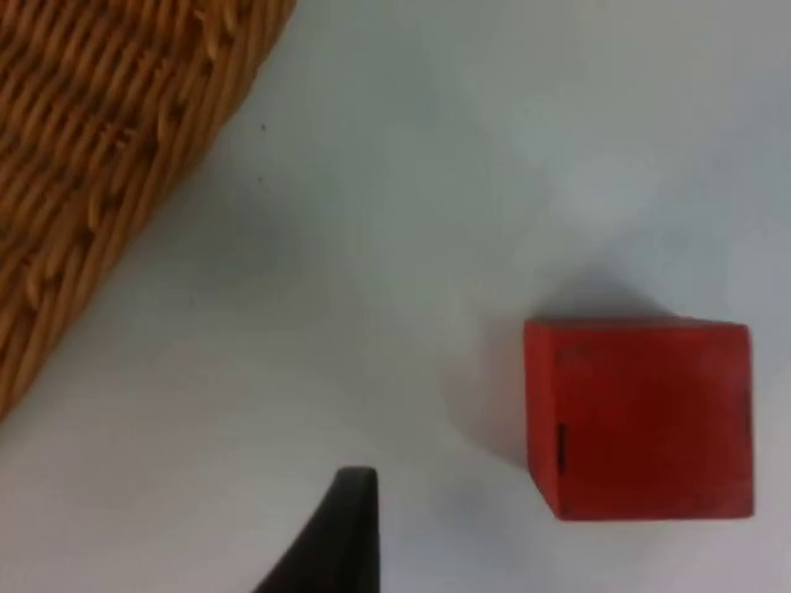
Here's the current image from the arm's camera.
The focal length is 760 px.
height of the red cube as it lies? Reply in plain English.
It's 4.8 centimeters tall.

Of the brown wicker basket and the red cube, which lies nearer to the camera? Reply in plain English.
Should be the red cube.

